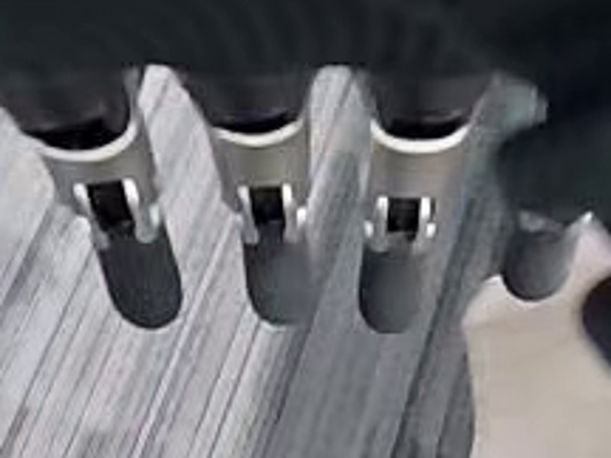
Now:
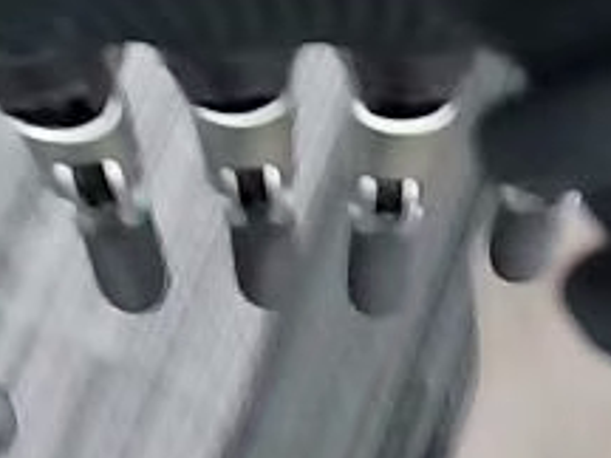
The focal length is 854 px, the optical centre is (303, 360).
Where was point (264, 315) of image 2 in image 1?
[253, 380]
